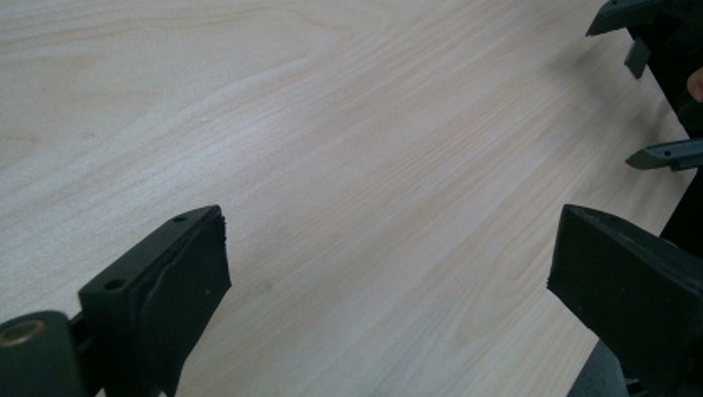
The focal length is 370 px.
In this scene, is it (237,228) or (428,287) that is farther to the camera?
(428,287)

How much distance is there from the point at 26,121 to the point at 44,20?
3.9cm

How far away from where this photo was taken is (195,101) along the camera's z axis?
0.149 metres

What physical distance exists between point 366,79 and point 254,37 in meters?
0.058

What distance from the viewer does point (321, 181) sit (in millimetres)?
165

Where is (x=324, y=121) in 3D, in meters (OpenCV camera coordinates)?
(-0.013, -0.037, 0.173)

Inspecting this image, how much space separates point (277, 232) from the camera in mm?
152

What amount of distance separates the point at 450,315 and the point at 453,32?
0.168 meters

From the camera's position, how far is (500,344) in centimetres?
18.9

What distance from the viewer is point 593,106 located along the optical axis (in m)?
0.276

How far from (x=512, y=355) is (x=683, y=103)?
304 millimetres

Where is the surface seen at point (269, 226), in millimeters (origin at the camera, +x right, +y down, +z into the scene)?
(-34, 12, 151)

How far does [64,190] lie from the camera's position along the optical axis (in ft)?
0.405

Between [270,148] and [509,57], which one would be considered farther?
[509,57]

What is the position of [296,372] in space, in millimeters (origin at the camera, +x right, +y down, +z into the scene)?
(-22, 69, 143)

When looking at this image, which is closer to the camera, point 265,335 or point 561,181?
point 265,335

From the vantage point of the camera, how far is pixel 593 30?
243mm

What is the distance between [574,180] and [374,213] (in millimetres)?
160

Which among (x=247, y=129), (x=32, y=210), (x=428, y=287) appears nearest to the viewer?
(x=32, y=210)

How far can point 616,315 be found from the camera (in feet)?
0.242

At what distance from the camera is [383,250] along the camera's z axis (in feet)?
0.561

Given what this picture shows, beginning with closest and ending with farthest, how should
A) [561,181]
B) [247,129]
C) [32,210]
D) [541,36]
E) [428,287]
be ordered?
[32,210]
[247,129]
[428,287]
[561,181]
[541,36]
